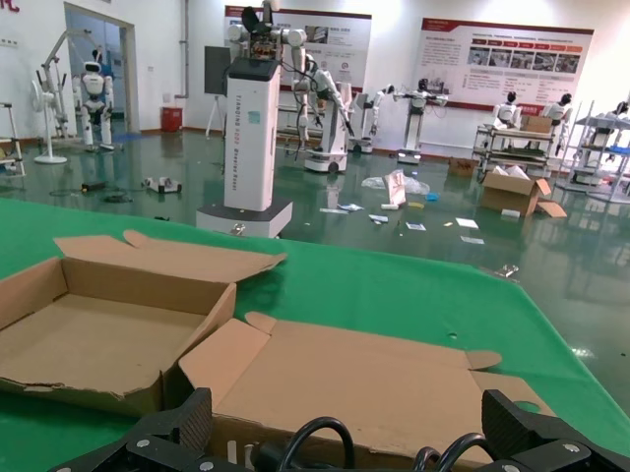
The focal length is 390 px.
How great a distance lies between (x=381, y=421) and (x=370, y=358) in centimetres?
11.7

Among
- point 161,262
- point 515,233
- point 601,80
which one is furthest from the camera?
point 601,80

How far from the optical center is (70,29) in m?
5.292

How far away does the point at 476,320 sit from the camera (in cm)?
56.5

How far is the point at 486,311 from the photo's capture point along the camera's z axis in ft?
1.938

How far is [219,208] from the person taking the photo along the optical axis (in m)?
2.643

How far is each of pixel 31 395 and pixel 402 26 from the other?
7071mm

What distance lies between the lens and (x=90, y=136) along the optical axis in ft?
18.647

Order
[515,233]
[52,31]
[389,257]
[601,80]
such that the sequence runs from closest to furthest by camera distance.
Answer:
[389,257]
[515,233]
[52,31]
[601,80]

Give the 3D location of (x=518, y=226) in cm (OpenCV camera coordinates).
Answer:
(211.0, -12.3, 402.4)

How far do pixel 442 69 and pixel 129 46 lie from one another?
5.033 m

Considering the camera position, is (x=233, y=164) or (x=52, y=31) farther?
(x=52, y=31)

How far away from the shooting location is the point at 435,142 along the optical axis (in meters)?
6.642

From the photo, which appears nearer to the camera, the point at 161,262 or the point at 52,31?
the point at 161,262

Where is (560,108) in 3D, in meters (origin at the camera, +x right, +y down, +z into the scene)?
(3.734, -1.992, 5.852)

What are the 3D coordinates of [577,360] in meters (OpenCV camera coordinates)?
(0.334, 0.157, 0.490)

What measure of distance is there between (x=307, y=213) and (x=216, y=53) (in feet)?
14.696

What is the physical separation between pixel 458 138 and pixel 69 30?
237.37 inches

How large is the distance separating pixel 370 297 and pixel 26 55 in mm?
6138

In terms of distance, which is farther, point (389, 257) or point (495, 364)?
point (389, 257)

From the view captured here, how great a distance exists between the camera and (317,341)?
458 millimetres

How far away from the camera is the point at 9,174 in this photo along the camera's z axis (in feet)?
13.601

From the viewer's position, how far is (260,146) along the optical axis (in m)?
2.530
